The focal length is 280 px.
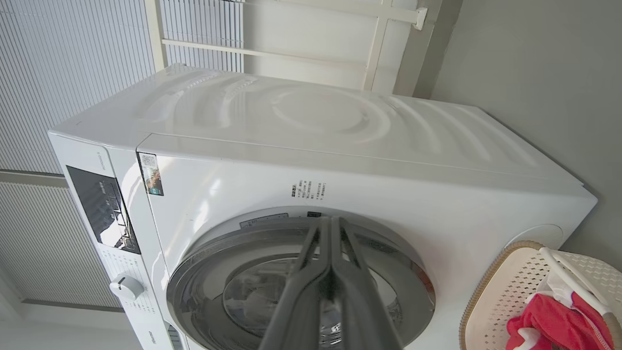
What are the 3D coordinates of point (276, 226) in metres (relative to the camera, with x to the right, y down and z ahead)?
(-0.047, 0.072, 0.395)

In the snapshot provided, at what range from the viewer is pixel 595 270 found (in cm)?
35.6

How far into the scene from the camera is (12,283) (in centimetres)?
194.7

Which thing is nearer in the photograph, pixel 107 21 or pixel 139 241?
pixel 139 241

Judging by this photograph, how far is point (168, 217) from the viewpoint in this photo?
17.67 inches

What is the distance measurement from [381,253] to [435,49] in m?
0.86

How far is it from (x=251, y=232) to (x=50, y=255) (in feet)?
7.04

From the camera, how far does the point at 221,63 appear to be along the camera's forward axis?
1213 millimetres

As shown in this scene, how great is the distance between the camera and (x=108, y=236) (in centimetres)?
48.6

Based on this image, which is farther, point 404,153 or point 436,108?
point 436,108

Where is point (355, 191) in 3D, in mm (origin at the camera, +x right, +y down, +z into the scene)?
(66, 24, 411)

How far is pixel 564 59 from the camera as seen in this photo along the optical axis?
0.51 m

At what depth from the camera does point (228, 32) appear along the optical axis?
1.15 m

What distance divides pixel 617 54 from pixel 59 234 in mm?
2441

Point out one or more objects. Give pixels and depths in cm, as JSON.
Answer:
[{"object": "red clothes", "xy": [553, 336], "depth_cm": 38.8}, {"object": "washing machine", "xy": [322, 140], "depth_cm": 46.7}]

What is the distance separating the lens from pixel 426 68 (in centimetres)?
101.6

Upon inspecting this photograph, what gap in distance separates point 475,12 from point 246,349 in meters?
1.11

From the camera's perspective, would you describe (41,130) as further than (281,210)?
Yes
